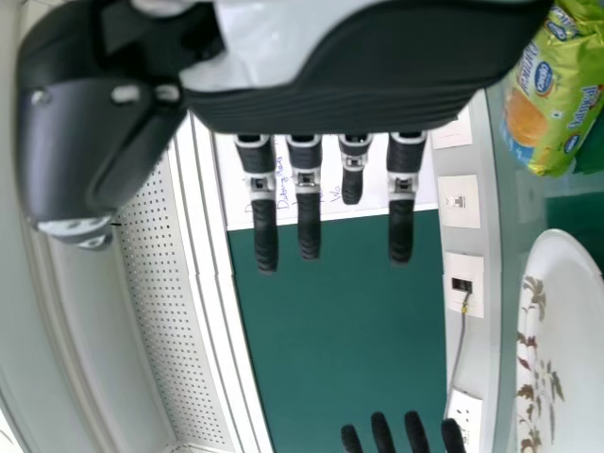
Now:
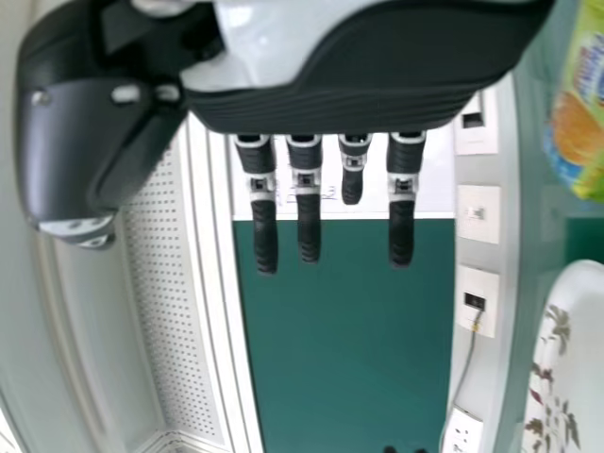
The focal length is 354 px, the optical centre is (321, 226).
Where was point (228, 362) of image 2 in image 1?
[232, 365]
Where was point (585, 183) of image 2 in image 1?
[538, 161]
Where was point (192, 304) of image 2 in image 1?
[190, 308]
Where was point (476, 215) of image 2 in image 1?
[456, 203]
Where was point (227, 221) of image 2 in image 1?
[221, 228]
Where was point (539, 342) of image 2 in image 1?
[521, 312]
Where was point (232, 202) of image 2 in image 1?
[224, 209]
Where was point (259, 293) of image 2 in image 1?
[256, 295]
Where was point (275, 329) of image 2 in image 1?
[274, 329]
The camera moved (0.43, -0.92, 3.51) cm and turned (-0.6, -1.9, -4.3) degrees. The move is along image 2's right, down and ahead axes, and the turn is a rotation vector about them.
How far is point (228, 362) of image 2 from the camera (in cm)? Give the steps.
In image 1: (232, 365)
Lens distortion: too large to triangulate
Depth ≈ 86.9 cm
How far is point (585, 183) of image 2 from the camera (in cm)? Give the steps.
In image 1: (538, 161)
Lens distortion: too large to triangulate
Depth ≈ 16.8 cm
